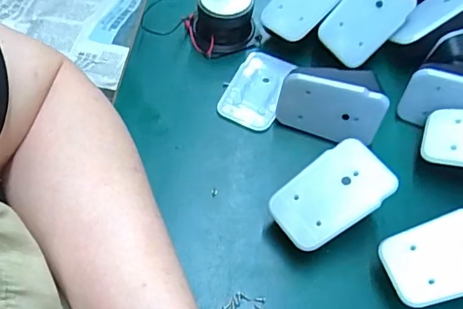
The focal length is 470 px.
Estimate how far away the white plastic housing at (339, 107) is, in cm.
32.1
